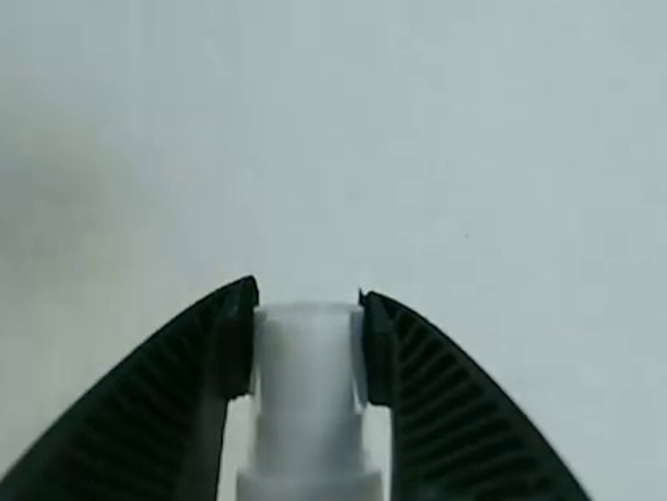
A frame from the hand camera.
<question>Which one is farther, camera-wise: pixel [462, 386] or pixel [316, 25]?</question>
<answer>pixel [316, 25]</answer>
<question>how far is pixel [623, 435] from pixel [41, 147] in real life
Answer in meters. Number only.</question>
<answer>0.201</answer>
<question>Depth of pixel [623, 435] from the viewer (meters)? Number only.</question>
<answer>0.237</answer>
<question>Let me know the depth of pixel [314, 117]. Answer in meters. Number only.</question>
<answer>0.229</answer>
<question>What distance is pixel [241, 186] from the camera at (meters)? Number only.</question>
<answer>0.225</answer>
